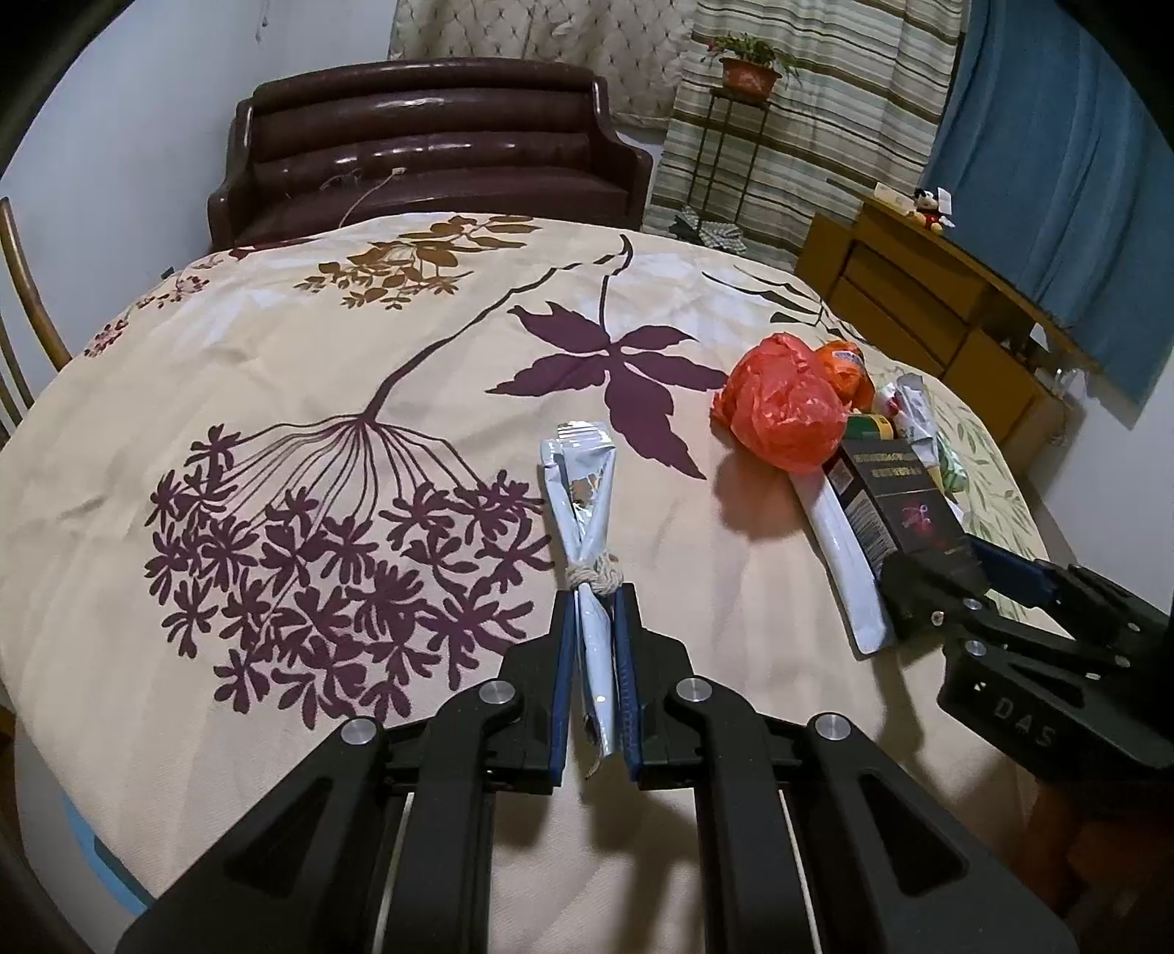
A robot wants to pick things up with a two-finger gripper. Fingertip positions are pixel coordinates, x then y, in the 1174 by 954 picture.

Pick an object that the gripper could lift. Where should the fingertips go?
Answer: [[674, 401], [852, 459]]

